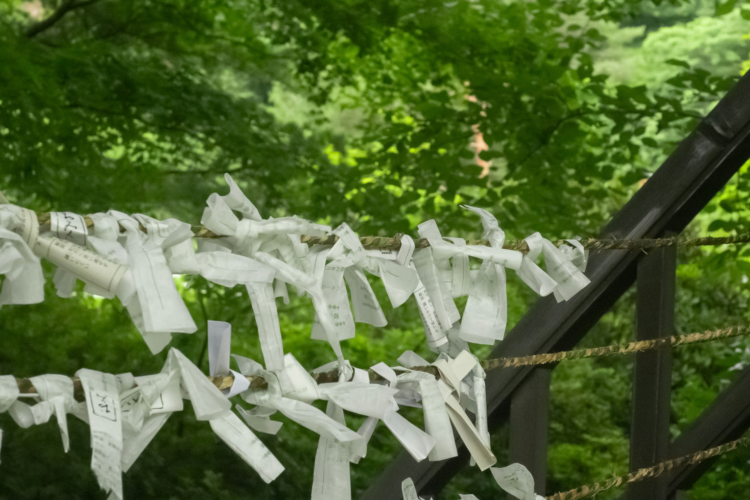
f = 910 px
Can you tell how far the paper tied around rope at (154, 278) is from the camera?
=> ~738 mm
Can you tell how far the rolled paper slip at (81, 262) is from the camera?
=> ~717 mm
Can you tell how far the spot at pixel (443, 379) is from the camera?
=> ~942 mm
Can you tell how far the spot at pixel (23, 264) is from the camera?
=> ~700 mm
